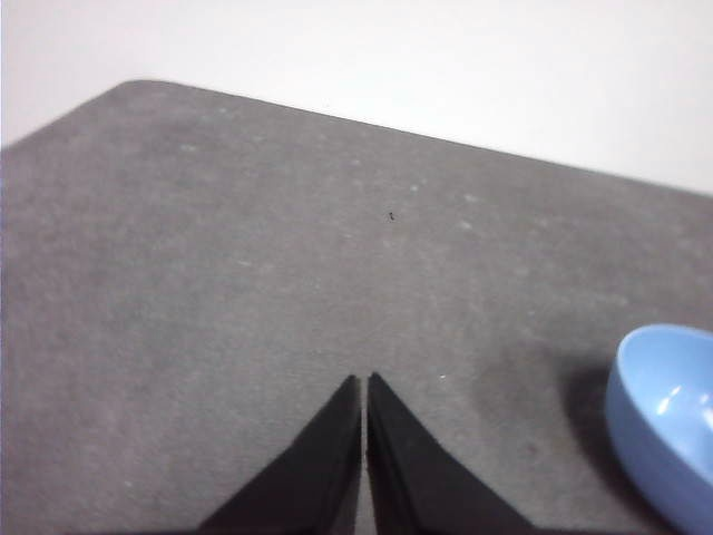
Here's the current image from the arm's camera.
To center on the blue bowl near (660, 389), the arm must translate right.
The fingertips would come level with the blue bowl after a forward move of 16 cm.
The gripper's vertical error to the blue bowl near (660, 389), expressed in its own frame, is 11 cm down.
